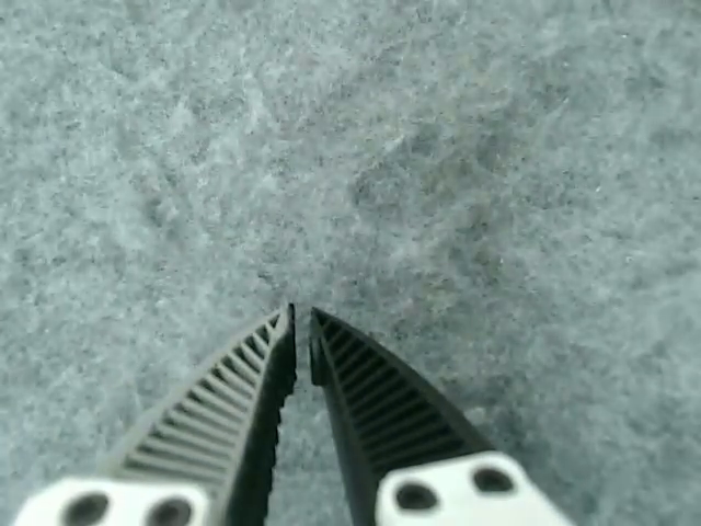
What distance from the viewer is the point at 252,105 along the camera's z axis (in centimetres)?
15.7

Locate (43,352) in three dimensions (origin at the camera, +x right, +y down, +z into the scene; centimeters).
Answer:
(-8.8, 2.4, 14.2)

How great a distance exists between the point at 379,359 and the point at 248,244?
0.199 feet

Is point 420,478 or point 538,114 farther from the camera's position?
point 538,114

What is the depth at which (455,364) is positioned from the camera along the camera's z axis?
0.140 meters

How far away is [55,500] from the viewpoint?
7.1 centimetres

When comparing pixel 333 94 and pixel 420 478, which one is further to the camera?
pixel 333 94

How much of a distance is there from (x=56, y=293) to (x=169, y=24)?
0.093m

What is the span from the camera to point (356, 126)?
0.508ft

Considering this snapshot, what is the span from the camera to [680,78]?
159mm

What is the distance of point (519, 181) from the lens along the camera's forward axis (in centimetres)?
15.2

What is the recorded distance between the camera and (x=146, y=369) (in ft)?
0.462

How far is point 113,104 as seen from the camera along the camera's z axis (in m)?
0.157

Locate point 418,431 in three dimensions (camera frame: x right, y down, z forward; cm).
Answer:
(1.2, 2.9, 8.9)

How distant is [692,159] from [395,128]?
0.093 meters

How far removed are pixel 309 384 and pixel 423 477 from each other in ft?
0.218

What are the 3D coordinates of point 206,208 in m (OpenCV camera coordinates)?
(-0.043, -0.018, 0.150)

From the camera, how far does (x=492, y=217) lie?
5.88 inches

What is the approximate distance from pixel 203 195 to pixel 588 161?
0.391 feet

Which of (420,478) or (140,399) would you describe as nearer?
(420,478)

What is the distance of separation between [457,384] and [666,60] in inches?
4.93
